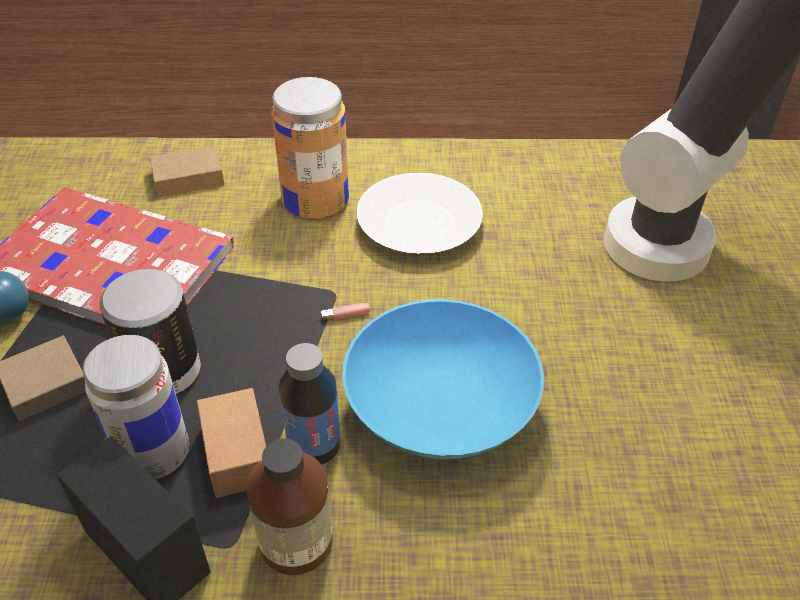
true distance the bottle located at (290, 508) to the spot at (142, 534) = 109 millimeters
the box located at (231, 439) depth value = 740 millimeters
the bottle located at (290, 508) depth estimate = 631 millimeters
